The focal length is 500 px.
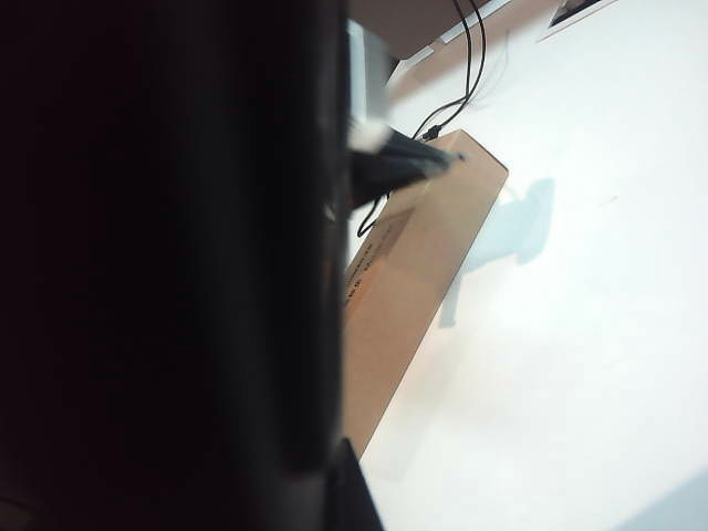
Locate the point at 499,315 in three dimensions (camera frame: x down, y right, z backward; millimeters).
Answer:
(38, 102, -368)

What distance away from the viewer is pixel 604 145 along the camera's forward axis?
1.260ft

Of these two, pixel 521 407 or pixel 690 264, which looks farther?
pixel 521 407

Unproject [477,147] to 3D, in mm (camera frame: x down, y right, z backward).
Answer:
(-105, 106, -457)

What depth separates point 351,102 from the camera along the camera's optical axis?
261mm

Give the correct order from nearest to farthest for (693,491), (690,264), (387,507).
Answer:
(693,491) → (690,264) → (387,507)

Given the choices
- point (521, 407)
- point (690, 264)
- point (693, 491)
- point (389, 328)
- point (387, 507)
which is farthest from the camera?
point (389, 328)

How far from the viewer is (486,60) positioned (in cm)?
69.3

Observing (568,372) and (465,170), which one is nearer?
(568,372)

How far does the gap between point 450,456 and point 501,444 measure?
0.135 feet

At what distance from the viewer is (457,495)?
30.6 cm

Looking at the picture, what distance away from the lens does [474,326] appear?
38.4 cm

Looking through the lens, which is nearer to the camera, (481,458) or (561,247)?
(481,458)

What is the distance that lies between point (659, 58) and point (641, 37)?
49mm

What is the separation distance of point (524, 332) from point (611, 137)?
169mm

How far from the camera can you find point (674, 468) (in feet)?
0.721

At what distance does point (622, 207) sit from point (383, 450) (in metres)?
0.244

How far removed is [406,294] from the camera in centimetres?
42.5

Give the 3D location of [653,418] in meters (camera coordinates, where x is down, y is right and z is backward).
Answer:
(0.073, 0.139, -0.239)

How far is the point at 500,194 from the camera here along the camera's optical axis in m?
0.464

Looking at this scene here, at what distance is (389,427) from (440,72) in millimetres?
624

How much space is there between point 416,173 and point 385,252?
3.35 inches

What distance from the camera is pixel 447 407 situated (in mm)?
357
